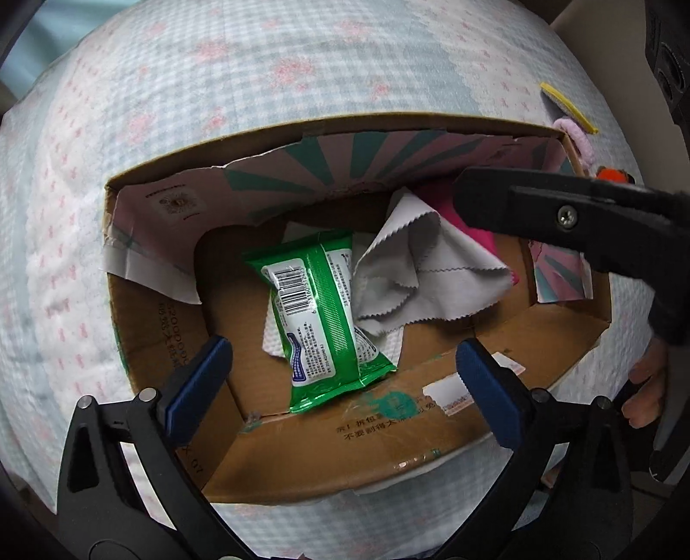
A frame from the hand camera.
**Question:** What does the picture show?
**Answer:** A gripper is held over an open cardboard box containing a green packet and some cloths, on a patterned fabric surface.

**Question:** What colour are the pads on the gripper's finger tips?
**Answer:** Dark blue.

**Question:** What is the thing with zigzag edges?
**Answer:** It is a crumpled grey cloth.

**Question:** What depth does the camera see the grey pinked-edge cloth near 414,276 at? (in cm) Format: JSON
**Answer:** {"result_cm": 18.7}

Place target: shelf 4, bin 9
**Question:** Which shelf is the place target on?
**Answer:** Shelf 4.

